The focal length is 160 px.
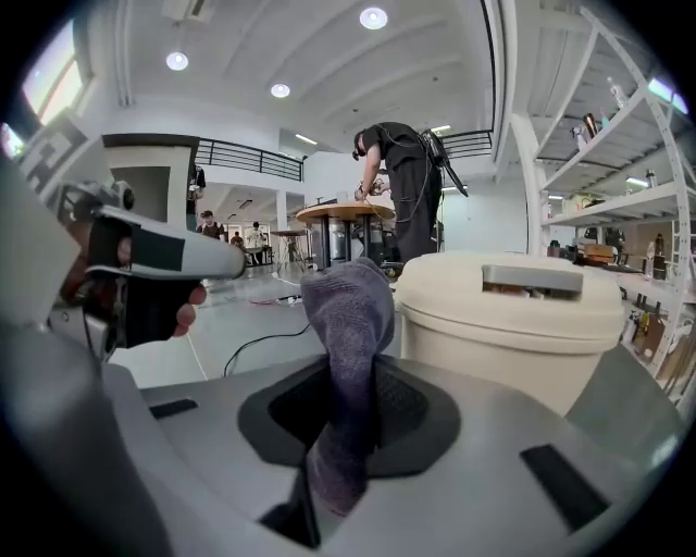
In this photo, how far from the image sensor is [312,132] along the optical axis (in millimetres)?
5222

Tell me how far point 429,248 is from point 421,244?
0.246 ft

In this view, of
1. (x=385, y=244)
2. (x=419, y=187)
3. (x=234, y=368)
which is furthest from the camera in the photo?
(x=385, y=244)

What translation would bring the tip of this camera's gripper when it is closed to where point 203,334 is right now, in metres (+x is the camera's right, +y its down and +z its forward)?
(-0.806, 0.285, 0.600)

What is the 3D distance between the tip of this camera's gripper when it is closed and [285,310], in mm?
1094

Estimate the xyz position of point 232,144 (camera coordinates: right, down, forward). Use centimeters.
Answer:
(-341.8, -378.3, 340.3)

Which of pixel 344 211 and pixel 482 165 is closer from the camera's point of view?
pixel 344 211

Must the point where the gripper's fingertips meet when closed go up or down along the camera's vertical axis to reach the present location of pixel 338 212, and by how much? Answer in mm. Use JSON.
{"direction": "up", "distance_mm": 577}

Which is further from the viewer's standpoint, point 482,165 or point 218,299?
point 482,165

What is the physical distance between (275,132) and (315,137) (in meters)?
1.71

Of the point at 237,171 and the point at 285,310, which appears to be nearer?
the point at 285,310

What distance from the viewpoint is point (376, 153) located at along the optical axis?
1001 mm

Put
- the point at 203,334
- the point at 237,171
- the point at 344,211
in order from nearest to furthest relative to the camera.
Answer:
the point at 203,334, the point at 344,211, the point at 237,171

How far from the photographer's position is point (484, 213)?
3996 mm

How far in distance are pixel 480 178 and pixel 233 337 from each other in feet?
19.98

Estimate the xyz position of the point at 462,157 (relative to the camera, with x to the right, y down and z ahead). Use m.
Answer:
(3.083, -3.193, 3.387)

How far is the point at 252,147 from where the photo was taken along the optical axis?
3.88 metres

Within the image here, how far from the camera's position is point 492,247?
4.04 metres

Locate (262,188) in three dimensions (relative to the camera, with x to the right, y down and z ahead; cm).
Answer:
(-267.9, -262.7, 437.7)

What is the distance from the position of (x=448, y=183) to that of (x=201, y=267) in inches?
230.84

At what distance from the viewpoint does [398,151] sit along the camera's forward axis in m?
0.92

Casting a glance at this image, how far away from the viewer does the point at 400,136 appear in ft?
2.93

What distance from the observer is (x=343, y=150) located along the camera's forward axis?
20.405ft

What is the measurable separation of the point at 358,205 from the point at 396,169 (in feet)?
1.20

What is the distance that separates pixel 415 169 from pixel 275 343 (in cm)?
127.4

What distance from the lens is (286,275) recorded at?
8.474 ft

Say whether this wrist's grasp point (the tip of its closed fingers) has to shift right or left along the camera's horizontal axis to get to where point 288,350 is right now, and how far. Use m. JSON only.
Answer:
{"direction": "left", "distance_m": 0.252}
